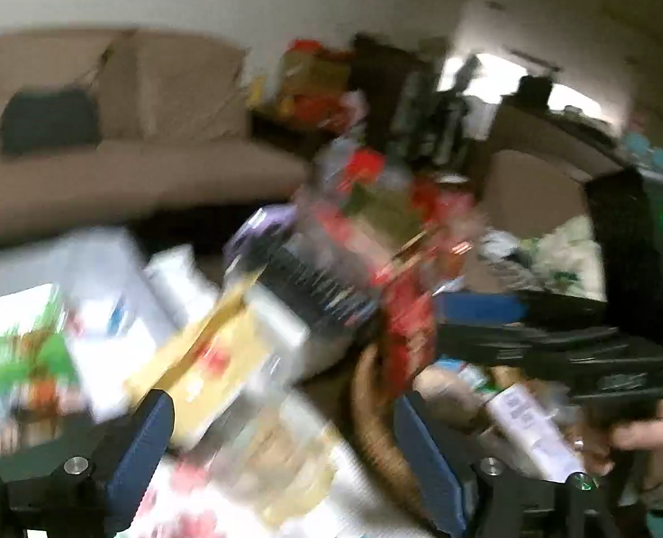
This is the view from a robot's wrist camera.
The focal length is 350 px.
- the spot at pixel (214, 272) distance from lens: 585 mm.
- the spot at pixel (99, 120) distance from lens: 1052 mm.
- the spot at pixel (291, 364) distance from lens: 389 mm.
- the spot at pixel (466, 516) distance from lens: 64 mm.
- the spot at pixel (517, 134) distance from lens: 1574 mm.
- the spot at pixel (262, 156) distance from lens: 1326 mm.
